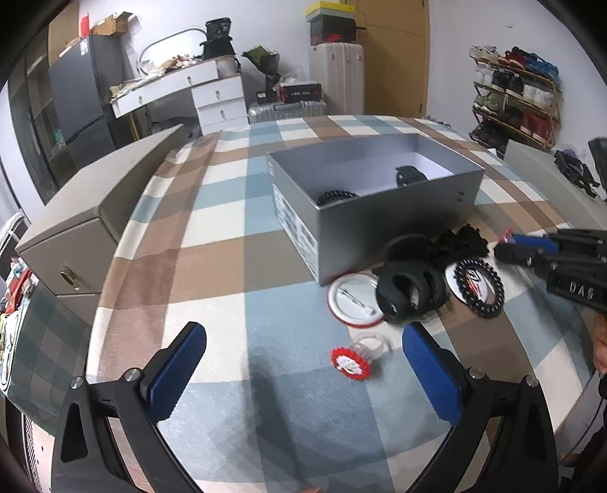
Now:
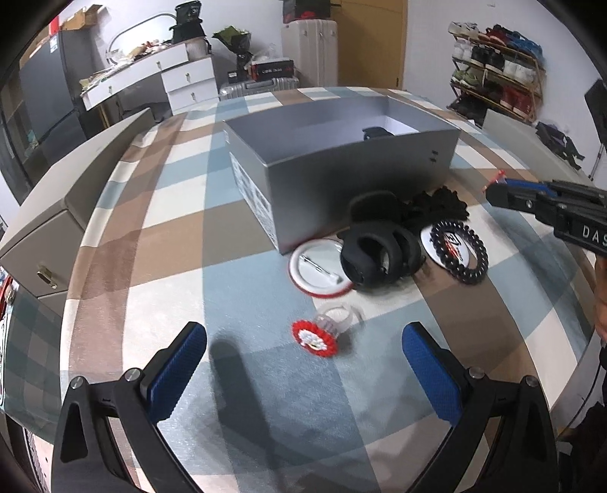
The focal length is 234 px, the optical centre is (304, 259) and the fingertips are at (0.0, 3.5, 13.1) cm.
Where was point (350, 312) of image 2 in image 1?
[382, 341]
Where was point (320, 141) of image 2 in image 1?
[357, 178]
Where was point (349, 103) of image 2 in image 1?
[383, 140]
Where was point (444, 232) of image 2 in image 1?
[466, 269]
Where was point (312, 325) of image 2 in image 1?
[350, 351]
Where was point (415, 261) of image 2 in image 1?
[440, 298]
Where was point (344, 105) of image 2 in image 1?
[378, 142]
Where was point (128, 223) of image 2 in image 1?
[166, 240]
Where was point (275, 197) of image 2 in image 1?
[322, 236]
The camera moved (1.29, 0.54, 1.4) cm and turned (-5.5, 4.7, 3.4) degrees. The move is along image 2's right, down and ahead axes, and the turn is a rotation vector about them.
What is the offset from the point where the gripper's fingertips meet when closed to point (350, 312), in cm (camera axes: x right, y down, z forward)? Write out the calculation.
Match in image 1: (382, 341)
Lens distortion: too large to triangulate
Depth by eye ≈ 11.7 cm
Right of the camera = (x - centre x) · depth / focal length = (350 - 304) · 11.7 / 234 = 2.3 cm
Down from the camera = (y - centre y) · depth / focal length = (312 - 259) · 11.7 / 234 = 2.6 cm
From the fingertips = (right, down, depth) - fingertips = (2.3, 2.6, 11.7) - (0.0, 3.5, 13.1) = (2.3, -0.9, -1.4) cm
Would closing now pinch that exact spot? maybe
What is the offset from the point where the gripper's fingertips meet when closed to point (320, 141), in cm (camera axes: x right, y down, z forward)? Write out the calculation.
Match in image 1: (357, 178)
Lens distortion: too large to triangulate
Depth by eye ≈ 20.8 cm
Right of the camera ≈ 1.6 cm
Down from the camera ≈ -11.5 cm
From the fingertips = (right, down, depth) - fingertips = (1.6, -11.5, 20.8) - (0.0, 3.5, 13.1) = (1.6, -15.0, 7.7) cm
Would closing now pinch that exact spot? no
